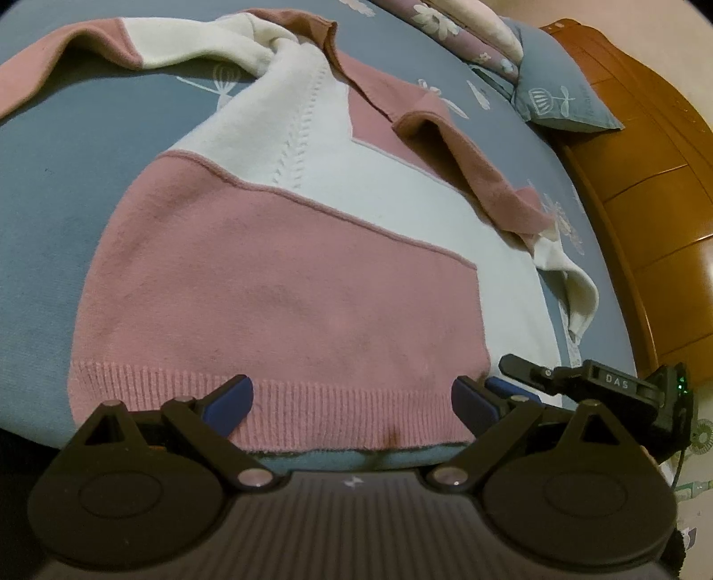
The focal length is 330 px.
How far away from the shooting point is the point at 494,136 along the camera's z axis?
557 millimetres

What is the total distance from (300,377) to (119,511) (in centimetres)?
12.8

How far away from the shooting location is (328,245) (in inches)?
8.26

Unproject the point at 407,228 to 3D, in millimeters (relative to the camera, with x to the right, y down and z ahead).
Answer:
(43, -58, 263)

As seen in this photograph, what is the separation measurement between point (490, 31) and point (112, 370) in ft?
3.95

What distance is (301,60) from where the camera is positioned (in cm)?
23.7

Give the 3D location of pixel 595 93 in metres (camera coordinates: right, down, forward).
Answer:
(0.869, -0.742, 0.771)

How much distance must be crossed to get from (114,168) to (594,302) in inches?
21.91

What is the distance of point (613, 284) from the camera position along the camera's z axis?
0.74 metres

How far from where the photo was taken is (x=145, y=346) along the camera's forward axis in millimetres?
129

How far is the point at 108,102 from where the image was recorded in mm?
152

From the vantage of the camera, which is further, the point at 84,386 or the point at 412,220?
the point at 412,220

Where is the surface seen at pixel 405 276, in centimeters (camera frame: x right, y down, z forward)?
(3.7, -1.7, 24.0)

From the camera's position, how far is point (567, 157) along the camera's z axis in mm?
913

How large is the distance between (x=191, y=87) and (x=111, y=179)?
0.368 ft

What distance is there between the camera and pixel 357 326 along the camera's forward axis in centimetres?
20.1

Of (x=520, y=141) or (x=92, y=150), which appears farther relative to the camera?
(x=520, y=141)

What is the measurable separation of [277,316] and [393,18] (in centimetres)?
88.6

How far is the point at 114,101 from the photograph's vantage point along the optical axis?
0.15m

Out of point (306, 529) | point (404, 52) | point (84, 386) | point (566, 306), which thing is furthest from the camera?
point (404, 52)

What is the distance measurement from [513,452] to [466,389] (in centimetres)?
5.1

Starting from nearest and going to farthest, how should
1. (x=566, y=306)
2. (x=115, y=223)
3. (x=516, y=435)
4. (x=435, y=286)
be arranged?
(x=516, y=435) < (x=115, y=223) < (x=435, y=286) < (x=566, y=306)
